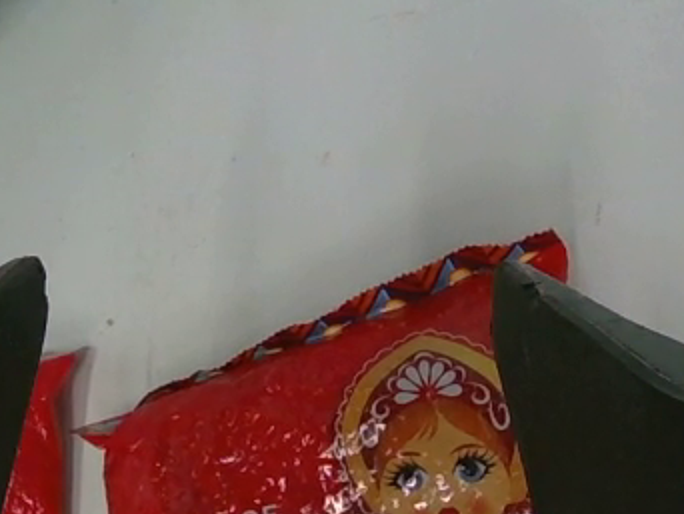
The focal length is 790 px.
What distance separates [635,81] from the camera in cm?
31.6

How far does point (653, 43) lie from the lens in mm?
317

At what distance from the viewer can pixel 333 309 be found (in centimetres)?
33.9

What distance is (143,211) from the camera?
0.39 meters

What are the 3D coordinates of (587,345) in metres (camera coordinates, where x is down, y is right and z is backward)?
(0.011, 0.032, -0.107)

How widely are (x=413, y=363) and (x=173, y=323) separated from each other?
134 millimetres

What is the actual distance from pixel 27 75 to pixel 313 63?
0.18 meters

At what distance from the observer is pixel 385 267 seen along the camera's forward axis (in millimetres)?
335

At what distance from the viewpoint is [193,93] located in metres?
0.39

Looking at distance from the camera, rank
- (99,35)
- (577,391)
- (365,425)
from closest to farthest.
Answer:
(577,391)
(365,425)
(99,35)

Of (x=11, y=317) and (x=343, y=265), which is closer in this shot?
(x=11, y=317)

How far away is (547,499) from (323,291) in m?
0.22

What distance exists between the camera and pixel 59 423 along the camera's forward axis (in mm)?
371

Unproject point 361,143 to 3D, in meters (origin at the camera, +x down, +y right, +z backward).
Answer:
(-0.052, 0.008, -0.352)

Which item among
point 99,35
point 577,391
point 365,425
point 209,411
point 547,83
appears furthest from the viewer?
point 99,35

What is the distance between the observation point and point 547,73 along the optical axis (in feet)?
1.08

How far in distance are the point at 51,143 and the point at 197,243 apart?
0.12 meters

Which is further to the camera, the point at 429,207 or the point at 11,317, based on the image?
the point at 429,207

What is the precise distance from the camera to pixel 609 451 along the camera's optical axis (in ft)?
0.34

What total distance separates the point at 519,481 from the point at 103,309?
21.7 cm

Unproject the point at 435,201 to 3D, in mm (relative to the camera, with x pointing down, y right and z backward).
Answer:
(-24, 38, -334)

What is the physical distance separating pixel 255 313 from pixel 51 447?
110 millimetres

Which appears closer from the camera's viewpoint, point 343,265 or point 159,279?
point 343,265
